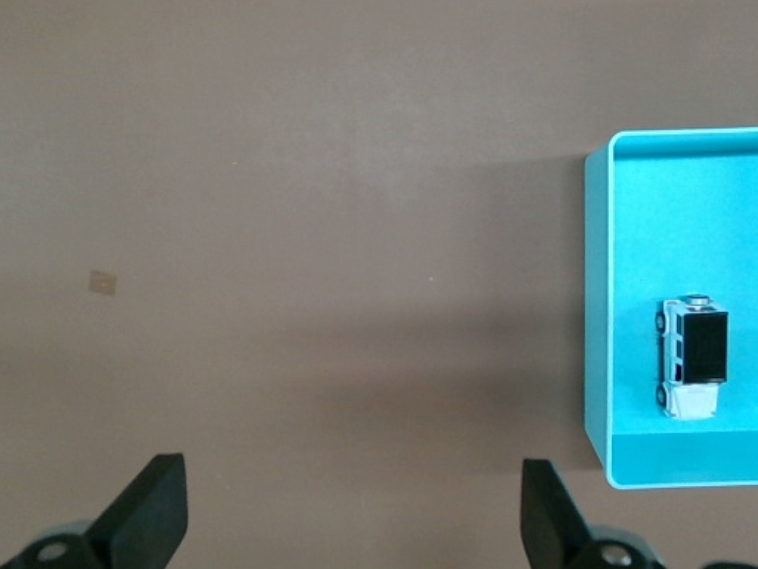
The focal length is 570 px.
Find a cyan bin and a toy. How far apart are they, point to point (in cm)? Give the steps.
Cyan bin: at (745, 217), depth ≈ 58.8 cm
Toy: at (690, 321), depth ≈ 54.7 cm
Gap across the image ≈ 13.0 cm
Depth gap = 58.8 - 54.7 = 4.1 cm
Distance = sqrt(gap across the image^2 + depth gap^2) = sqrt(13.0^2 + 4.1^2) = 13.6 cm
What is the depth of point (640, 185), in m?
0.587
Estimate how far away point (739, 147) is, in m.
0.566
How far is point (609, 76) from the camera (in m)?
0.578
